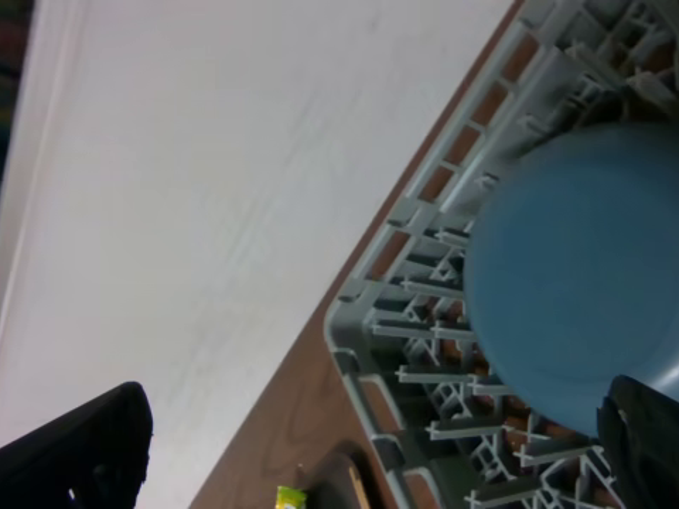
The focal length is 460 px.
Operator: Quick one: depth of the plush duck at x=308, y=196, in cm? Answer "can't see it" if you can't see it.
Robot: can't see it
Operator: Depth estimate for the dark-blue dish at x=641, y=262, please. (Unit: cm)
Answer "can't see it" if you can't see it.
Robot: Approx. 22.6 centimeters.
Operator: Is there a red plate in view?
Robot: No.
